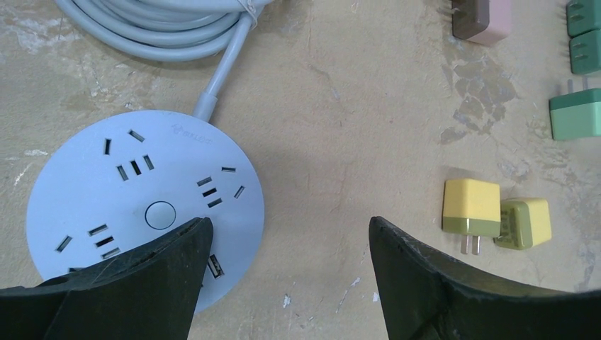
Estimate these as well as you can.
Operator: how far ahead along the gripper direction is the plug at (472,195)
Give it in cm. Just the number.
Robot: 6.8
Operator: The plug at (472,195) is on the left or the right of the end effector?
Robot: right
